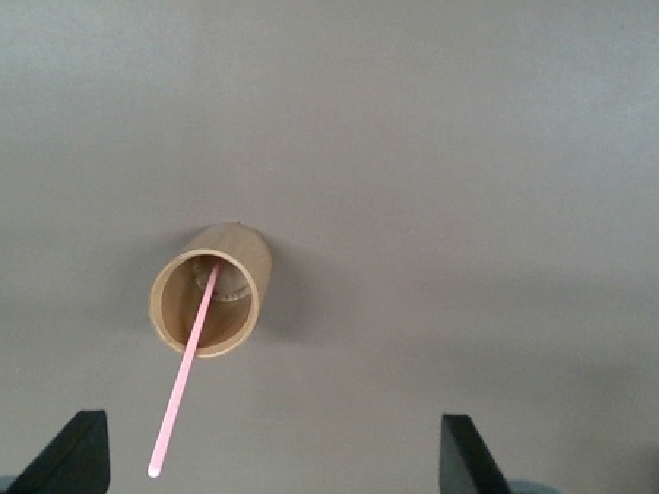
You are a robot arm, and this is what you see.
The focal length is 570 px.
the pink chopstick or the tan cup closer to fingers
the pink chopstick

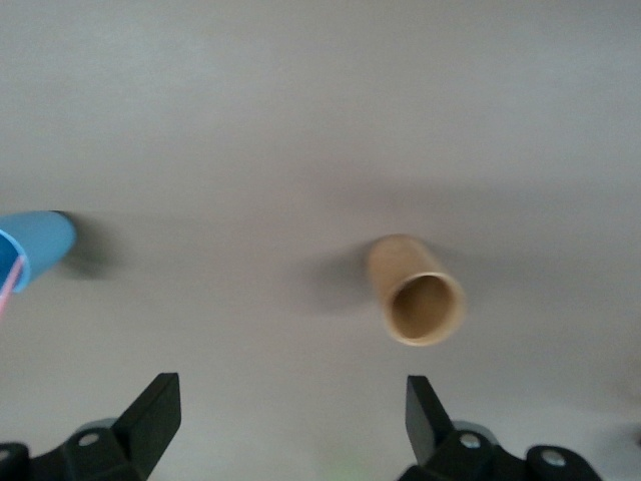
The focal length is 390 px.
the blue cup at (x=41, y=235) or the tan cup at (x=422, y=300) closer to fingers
the tan cup

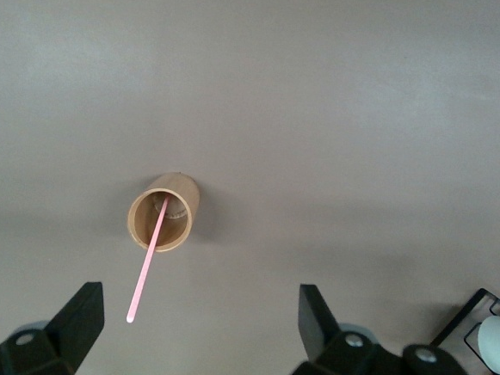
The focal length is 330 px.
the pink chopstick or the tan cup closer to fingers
the pink chopstick

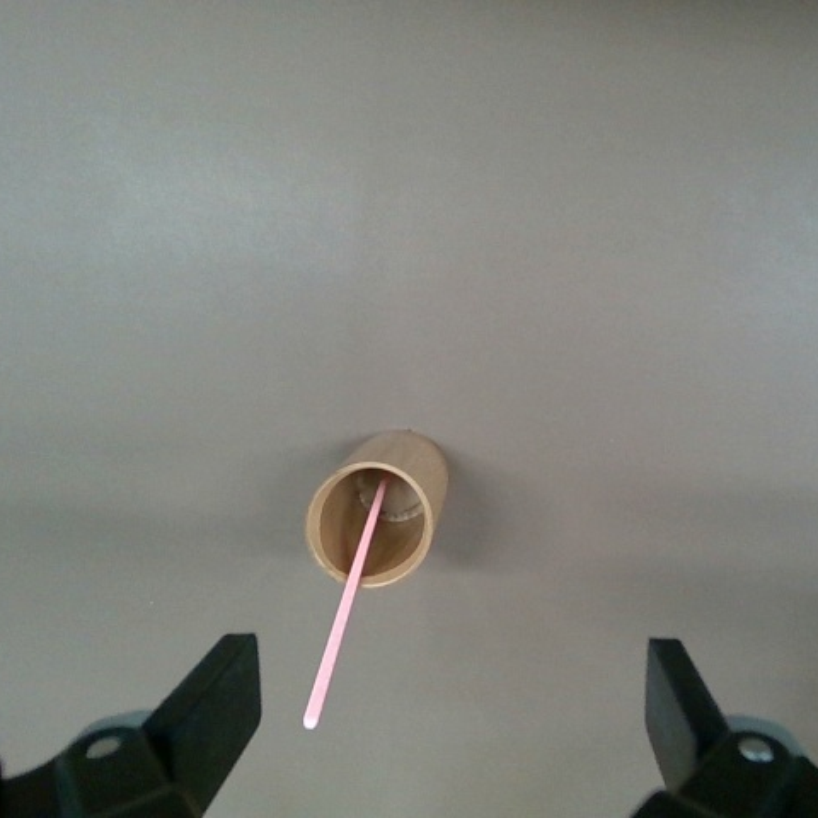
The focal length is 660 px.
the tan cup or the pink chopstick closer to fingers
the pink chopstick

